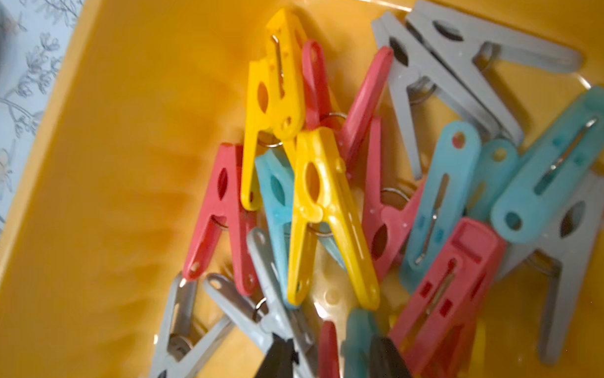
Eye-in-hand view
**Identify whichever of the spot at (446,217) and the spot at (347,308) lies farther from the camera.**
the spot at (347,308)

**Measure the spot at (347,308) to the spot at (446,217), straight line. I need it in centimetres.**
approximately 5.1 centimetres

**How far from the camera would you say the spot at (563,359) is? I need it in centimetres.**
approximately 10.3 centimetres

